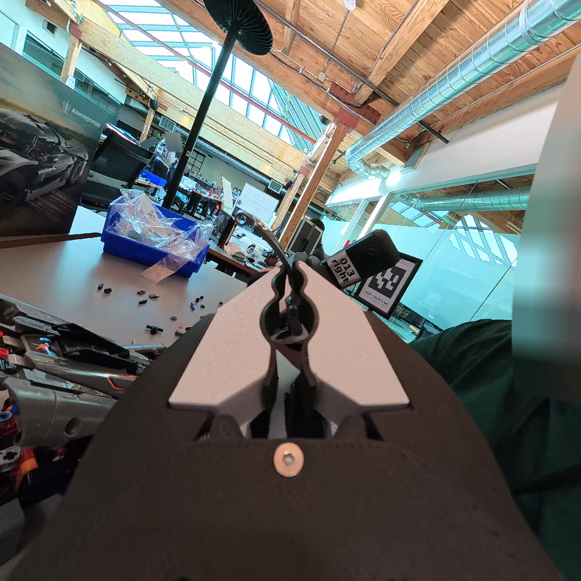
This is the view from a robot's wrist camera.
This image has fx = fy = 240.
Which of the blue bin seen at x=151, y=248 or the part-built grey car model seen at x=47, y=371 is the shorter distance from the camera?
Answer: part-built grey car model
Need the farther of the spot at x=470, y=418 and the spot at x=573, y=22 from the camera.
Answer: spot at x=573, y=22
What depth would a depth sensor at the camera report for the spot at x=112, y=9? Give it in metres. Just the number.
Answer: 4.50
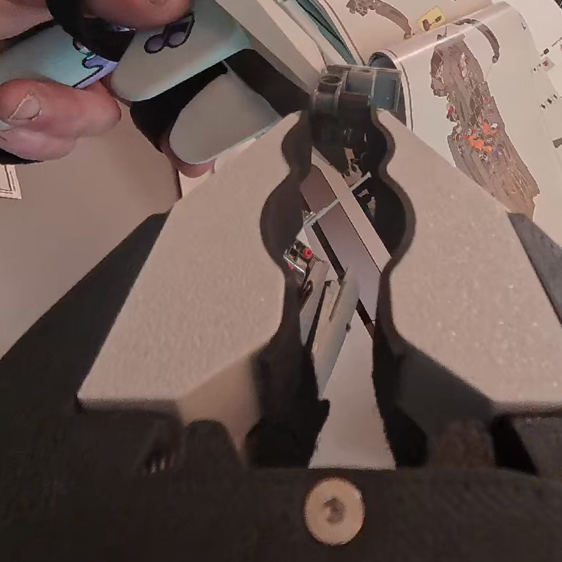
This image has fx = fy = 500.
Which of the spot at x=540, y=101 or the spot at x=80, y=492 is the shorter distance from the camera?
Answer: spot at x=80, y=492
Need the farther of the spot at x=7, y=312 and the spot at x=97, y=315 from the camera.
Answer: spot at x=7, y=312
What depth would a depth sensor at the camera report for the spot at x=260, y=7? Give it in metres. Just the number.
Answer: 0.15
